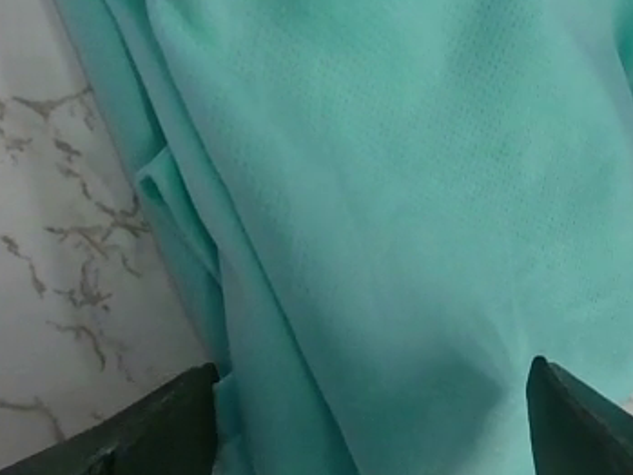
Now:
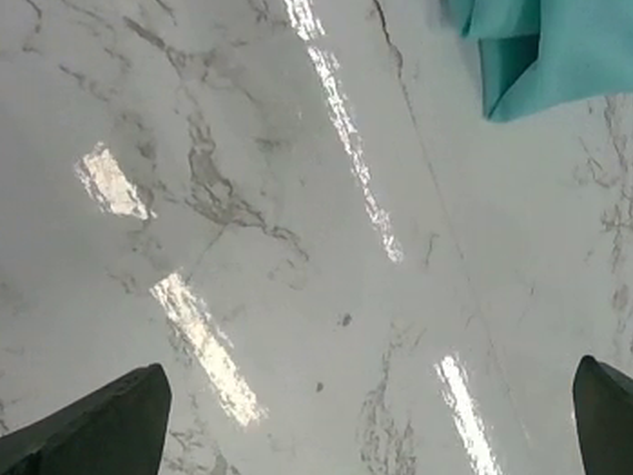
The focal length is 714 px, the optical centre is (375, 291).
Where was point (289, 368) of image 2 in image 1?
out of view
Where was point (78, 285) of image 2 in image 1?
out of view
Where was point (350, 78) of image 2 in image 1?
out of view
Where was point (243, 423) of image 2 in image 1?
out of view
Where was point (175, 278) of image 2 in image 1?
out of view
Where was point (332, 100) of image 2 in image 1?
out of view
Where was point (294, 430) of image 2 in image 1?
out of view
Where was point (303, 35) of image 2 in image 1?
out of view
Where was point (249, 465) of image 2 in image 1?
out of view
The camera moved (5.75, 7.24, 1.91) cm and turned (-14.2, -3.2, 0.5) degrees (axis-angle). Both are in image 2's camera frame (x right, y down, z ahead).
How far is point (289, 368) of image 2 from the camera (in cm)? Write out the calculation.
Same point in image 1: out of view, so can't triangulate
Depth by eye ≈ 21.8 cm
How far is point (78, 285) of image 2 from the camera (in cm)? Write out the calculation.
Same point in image 1: out of view, so can't triangulate
Depth by eye ≈ 17.3 cm
